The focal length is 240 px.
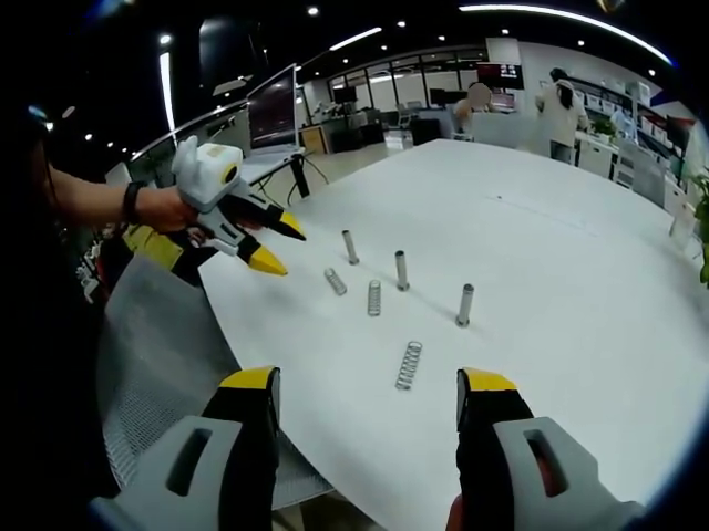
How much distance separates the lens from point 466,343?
0.230 metres

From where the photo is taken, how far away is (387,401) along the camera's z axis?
0.202 metres

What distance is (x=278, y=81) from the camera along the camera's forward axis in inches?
17.62

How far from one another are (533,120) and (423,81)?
15.123ft

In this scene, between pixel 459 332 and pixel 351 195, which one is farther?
pixel 351 195

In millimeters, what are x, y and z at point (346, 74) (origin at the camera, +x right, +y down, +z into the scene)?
(-428, -4831, 4281)

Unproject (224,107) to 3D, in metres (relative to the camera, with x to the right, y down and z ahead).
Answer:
(-3.376, -3.948, 3.909)

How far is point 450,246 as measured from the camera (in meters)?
0.362

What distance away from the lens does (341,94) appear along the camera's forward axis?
395.0 cm

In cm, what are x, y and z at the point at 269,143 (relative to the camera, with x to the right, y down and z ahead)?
(-28.4, -38.5, 59.4)

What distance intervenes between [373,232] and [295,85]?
0.420 metres

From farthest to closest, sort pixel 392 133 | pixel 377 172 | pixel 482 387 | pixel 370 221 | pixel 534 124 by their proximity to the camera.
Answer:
1. pixel 392 133
2. pixel 534 124
3. pixel 377 172
4. pixel 370 221
5. pixel 482 387

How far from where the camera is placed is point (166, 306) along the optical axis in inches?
10.88

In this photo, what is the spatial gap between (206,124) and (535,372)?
21.273ft

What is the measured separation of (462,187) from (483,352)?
1.467ft

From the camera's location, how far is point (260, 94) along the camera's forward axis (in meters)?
0.525

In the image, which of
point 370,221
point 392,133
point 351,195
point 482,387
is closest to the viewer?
point 482,387

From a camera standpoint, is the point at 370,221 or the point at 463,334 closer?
the point at 463,334

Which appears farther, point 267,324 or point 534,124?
point 534,124

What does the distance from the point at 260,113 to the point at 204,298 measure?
1.896 ft

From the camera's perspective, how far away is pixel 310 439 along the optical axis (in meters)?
0.181

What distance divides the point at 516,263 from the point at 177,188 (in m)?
0.465

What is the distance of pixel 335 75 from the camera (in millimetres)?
4334
